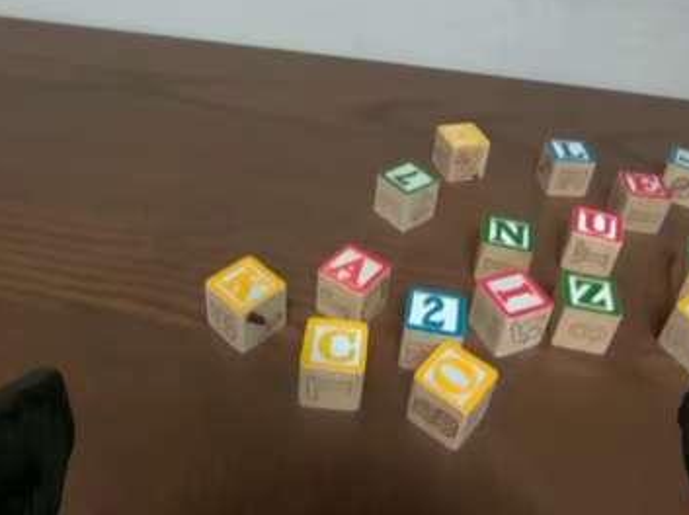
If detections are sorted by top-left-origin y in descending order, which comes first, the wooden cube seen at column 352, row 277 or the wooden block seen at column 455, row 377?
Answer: the wooden block
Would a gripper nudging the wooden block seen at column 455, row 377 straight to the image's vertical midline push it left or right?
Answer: left
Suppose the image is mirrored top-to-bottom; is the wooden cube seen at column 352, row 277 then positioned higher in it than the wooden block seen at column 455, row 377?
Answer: no
